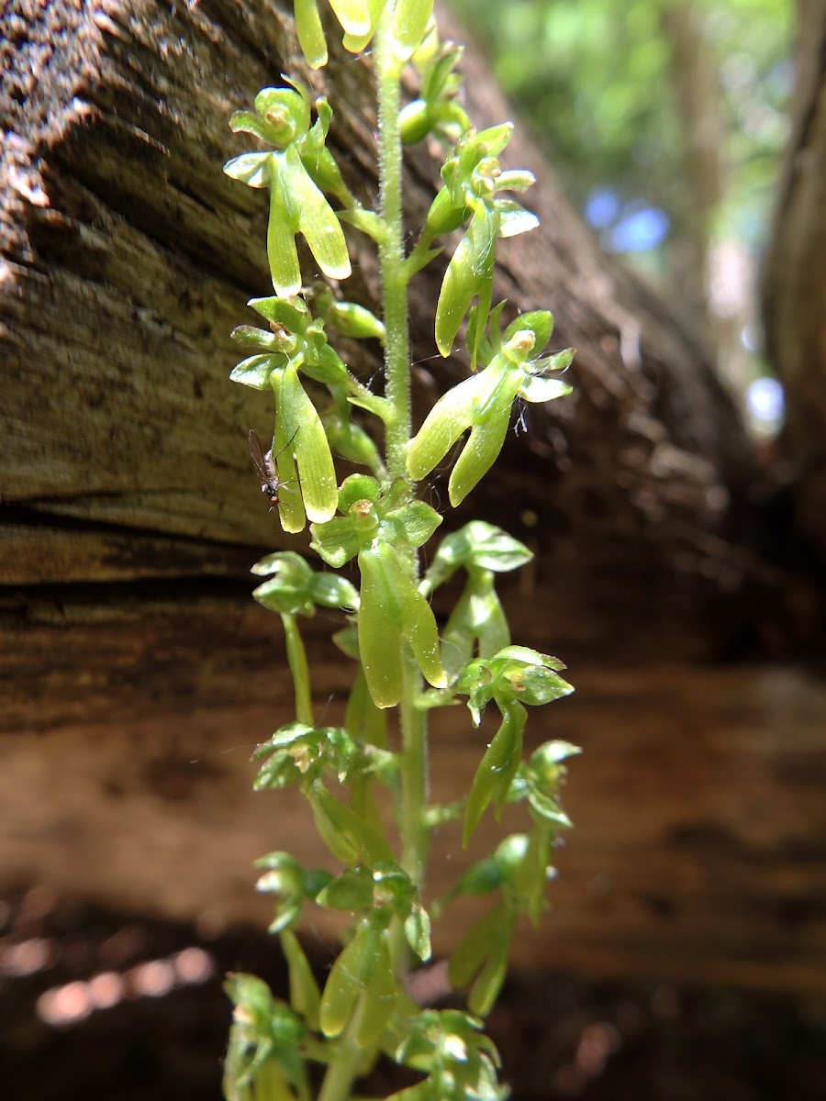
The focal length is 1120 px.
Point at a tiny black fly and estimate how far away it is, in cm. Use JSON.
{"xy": [266, 467], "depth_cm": 7.7}
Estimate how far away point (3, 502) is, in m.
0.068
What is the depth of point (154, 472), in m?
0.074
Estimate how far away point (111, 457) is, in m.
0.071
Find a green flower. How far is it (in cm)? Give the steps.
Location: (484, 226)
Edges: (448, 353), (490, 127)
Size in pixels = √((490 − 448)² + (353 − 127)²) = 230 px
True size ≈ 1.4 cm
Depth = focal length × true size ÷ size in pixels = 1120 × 1.4 ÷ 230 = 6.8 cm
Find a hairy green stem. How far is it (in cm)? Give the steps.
Location: (402, 428)
Edges: (389, 5), (415, 876)
Size in pixels = √((415 − 389)² + (876 − 5)²) = 871 px
True size ≈ 5.5 cm
Depth = focal length × true size ÷ size in pixels = 1120 × 5.5 ÷ 871 = 7.1 cm
